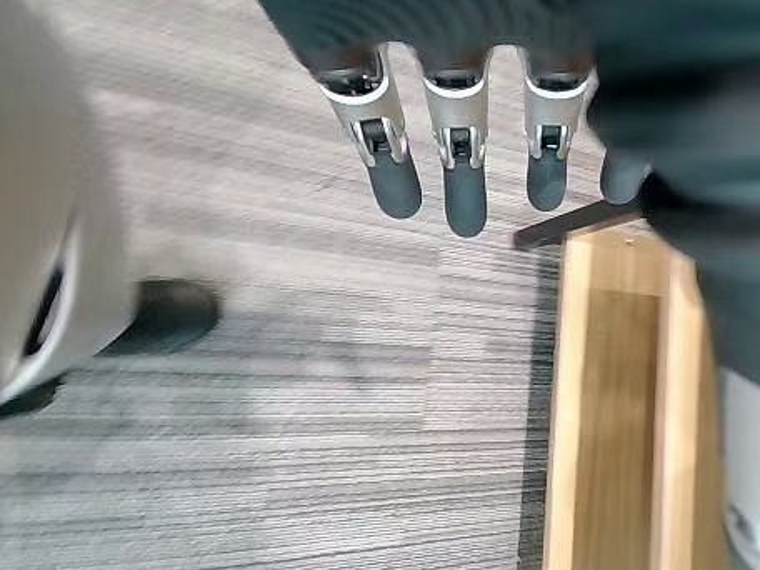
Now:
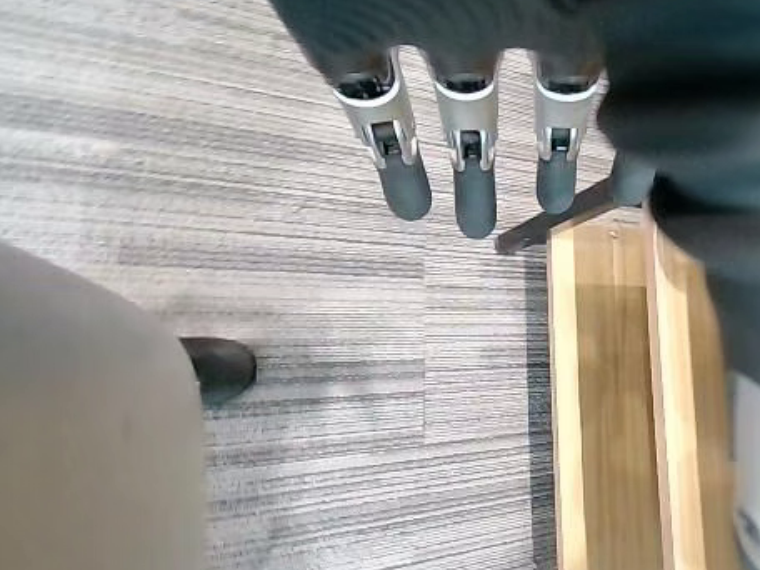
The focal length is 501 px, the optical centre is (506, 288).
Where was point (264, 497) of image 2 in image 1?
[262, 468]
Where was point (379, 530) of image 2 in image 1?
[371, 510]
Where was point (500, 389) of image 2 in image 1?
[502, 383]
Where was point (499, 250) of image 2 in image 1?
[515, 246]
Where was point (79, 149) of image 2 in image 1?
[112, 106]
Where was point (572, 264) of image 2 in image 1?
[587, 267]
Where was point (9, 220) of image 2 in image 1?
hidden
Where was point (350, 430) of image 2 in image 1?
[351, 410]
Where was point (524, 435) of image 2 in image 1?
[521, 430]
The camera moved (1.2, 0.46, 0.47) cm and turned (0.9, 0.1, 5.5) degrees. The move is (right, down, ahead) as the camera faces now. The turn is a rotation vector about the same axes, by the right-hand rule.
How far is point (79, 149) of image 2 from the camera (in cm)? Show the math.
Same point in image 1: (112, 106)
Lens distortion: small
Without the rotation = (112, 106) rotated by (-0.9, -0.1, -5.5) degrees = (97, 153)
Parallax in x = 97 - 79 = 18 px
Pixels from centre = 97 - 506 = -409 px
Depth = (focal length * move right - pixels from centre * move ahead) / parallax = (501 * 1.2 - (-409) * 0.47) / 18 = (601.2 - (-192.23)) / 18 = 793.43 / 18 = 44.1 cm
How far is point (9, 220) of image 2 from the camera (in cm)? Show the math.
Same point in image 1: hidden, so can't triangulate
Estimated depth ≈ 41.4 cm
